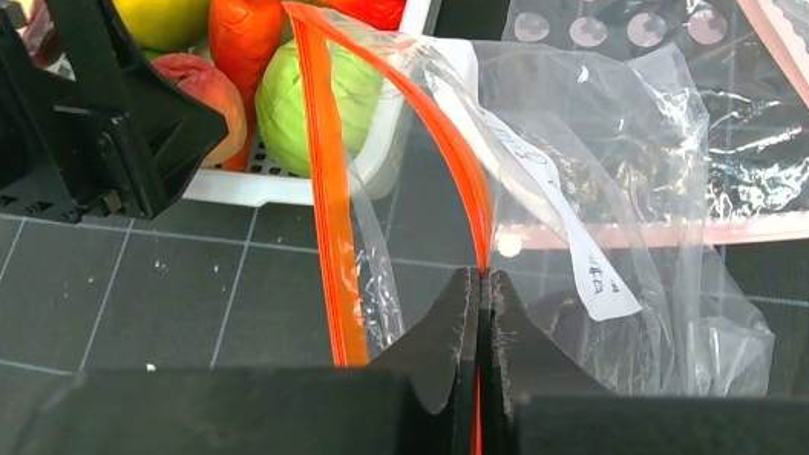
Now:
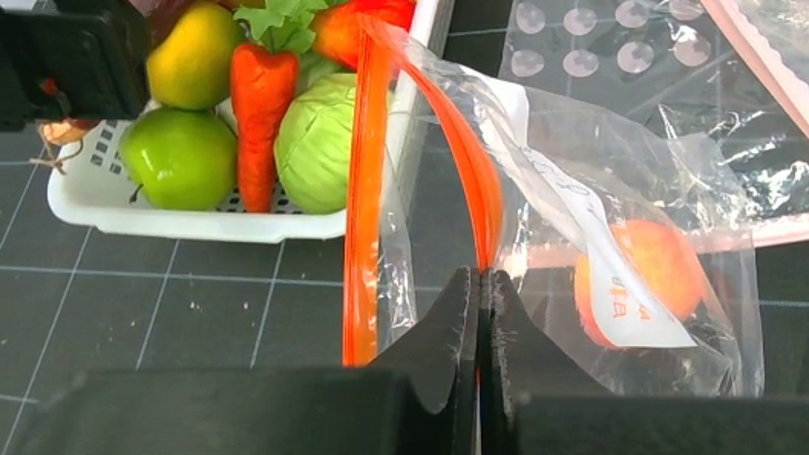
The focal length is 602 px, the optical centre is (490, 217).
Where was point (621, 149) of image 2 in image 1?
[628, 128]
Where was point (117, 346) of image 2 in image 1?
[71, 302]
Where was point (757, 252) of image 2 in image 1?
[761, 247]
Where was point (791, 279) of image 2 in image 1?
[794, 277]
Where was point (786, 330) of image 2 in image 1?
[785, 329]
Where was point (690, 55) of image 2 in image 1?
[704, 33]
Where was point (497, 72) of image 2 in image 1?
[499, 35]
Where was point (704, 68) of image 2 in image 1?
[719, 48]
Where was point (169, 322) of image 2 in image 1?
[130, 279]
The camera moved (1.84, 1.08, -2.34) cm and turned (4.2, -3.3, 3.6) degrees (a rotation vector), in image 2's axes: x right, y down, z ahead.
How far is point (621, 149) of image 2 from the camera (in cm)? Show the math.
Match in image 1: (628, 128)
Lens distortion: small
Corrected for the turn = (628, 128) rotated by (-4.2, 3.3, -3.6) degrees = (659, 162)
Disparity in x = 659 - 621 = 38 px
Pixels from centre = 659 - 490 = 169 px
Depth = (focal length · move right - pixels from centre · move ahead) / disparity = (602 · 1.84 - 169 · (-2.34)) / 38 = (1107.68 - (-395.46)) / 38 = 1503.14 / 38 = 39.6 cm
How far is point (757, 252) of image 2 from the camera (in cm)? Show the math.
Match in image 1: (761, 247)
Lens distortion: small
Corrected for the turn = (761, 247) rotated by (-4.2, 3.3, -3.6) degrees = (808, 274)
Disparity in x = 808 - 757 = 51 px
Pixels from centre = 808 - 490 = 318 px
Depth = (focal length · move right - pixels from centre · move ahead) / disparity = (602 · 1.84 - 318 · (-2.34)) / 51 = (1107.68 - (-744.12)) / 51 = 1851.8 / 51 = 36.3 cm
